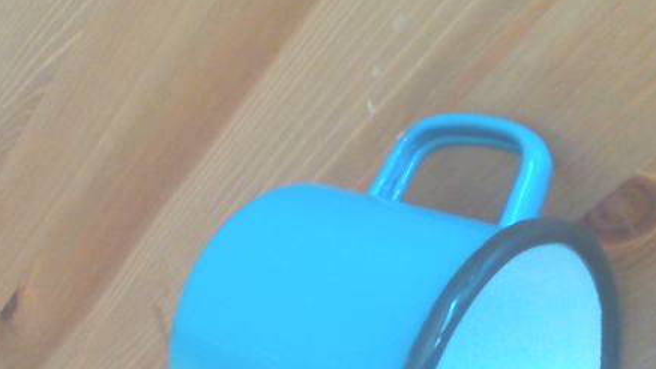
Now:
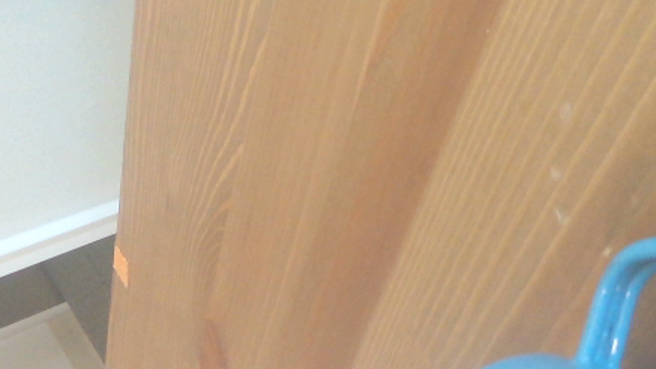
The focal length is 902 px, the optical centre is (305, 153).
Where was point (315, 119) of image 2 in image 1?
[170, 11]
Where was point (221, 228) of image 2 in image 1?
[29, 112]
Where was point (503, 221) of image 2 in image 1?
[321, 109]
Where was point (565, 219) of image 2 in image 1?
[373, 109]
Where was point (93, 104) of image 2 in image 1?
out of view
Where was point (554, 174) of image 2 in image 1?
[375, 72]
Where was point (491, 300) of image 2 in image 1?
[291, 178]
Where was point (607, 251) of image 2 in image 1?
[400, 134]
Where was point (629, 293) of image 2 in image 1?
[413, 160]
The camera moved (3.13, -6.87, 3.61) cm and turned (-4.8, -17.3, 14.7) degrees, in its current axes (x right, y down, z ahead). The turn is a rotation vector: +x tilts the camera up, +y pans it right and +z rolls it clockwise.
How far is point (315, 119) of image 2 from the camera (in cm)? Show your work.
In image 1: (170, 11)
Lens distortion: small
Without the rotation = (170, 11) rotated by (4.8, 17.3, -14.7) degrees = (400, -62)
Parallax in y = -62 - 119 = -181 px
Pixels from centre = -62 - 153 = -215 px
Depth = (focal length * move down - pixels from centre * move ahead) / parallax = (902 * (-6.87) - (-215) * 3.61) / (-181) = (-6196.74 - (-776.15)) / (-181) = -5420.59 / (-181) = 29.9 cm
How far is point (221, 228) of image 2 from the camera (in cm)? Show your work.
In image 1: (29, 112)
Lens distortion: small
Without the rotation = (29, 112) rotated by (4.8, 17.3, -14.7) degrees = (295, 74)
Parallax in y = 74 - 228 = -154 px
Pixels from centre = 74 - 153 = -79 px
Depth = (focal length * move down - pixels from centre * move ahead) / parallax = (902 * (-6.87) - (-79) * 3.61) / (-154) = (-6196.74 - (-285.19)) / (-154) = -5911.55 / (-154) = 38.4 cm
